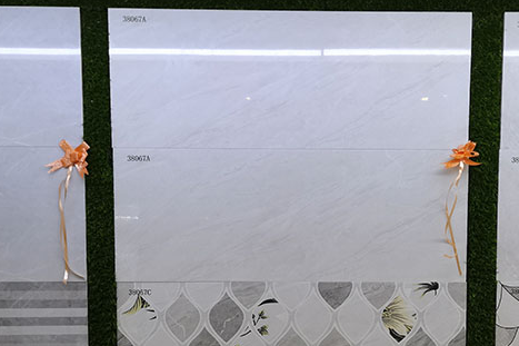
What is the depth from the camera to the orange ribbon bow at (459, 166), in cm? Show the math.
Edges: (475, 143), (457, 270)
Real size across the view ≈ 28.4 cm
Size in pixels = √((475 - 457)² + (270 - 143)²) = 128 px
Focal length ≈ 670 px
Depth = focal length × real size / size in pixels = 670 × 28.4 / 128 = 148.7 cm
